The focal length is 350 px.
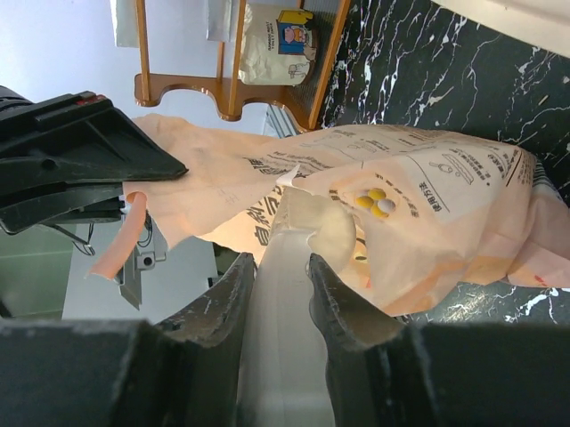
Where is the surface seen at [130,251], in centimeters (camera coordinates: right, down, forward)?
(-8.9, 1.9, 19.5)

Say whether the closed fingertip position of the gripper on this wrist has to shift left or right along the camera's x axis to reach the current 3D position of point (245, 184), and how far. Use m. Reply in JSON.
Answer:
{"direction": "left", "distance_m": 0.027}

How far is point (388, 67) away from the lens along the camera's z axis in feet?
1.437

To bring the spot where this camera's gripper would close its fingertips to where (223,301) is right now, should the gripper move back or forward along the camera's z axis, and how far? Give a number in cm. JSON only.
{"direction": "back", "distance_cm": 5.7}

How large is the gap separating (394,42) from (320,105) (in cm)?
18.0

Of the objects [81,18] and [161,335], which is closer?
[161,335]

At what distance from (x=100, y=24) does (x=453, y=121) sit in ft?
2.157

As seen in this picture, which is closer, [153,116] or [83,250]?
[153,116]

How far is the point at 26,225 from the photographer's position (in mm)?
234

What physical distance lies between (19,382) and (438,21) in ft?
1.414

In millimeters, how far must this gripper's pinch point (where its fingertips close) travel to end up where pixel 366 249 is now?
61

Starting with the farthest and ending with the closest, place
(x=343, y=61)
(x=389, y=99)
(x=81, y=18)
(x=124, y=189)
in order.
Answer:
(x=81, y=18)
(x=343, y=61)
(x=389, y=99)
(x=124, y=189)

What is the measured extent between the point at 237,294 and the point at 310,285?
0.037 meters

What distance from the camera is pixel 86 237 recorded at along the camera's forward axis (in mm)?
1025

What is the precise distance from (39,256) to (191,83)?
322.1 cm

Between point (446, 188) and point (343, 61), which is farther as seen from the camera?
point (343, 61)

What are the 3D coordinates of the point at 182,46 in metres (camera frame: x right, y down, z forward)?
(-0.224, -0.359, 0.729)

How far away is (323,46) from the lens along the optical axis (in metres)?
0.549

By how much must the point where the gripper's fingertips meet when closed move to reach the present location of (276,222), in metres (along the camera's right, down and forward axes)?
(-0.004, -0.017, 0.028)

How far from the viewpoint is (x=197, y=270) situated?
8.862ft

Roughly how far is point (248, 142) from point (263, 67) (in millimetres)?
324

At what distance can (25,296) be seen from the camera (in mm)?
3387

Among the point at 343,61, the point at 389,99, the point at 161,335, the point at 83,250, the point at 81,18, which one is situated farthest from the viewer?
the point at 83,250

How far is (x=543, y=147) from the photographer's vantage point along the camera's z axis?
0.268 metres

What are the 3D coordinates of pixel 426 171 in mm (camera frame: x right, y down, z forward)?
(78, -26, 196)

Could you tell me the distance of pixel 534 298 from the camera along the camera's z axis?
282mm

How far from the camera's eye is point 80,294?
7.638ft
